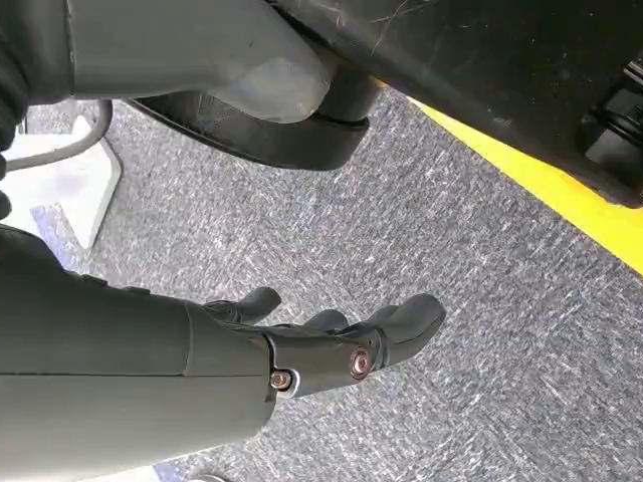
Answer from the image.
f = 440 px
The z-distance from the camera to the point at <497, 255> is 36.6 cm.
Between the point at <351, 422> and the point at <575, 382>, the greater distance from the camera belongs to the point at <351, 422>.
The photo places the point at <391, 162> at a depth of 42.6 cm.
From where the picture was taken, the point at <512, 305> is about 36.0 cm away.
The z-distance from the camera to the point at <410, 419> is 42.2 cm.
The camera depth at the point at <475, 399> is 38.1 cm.
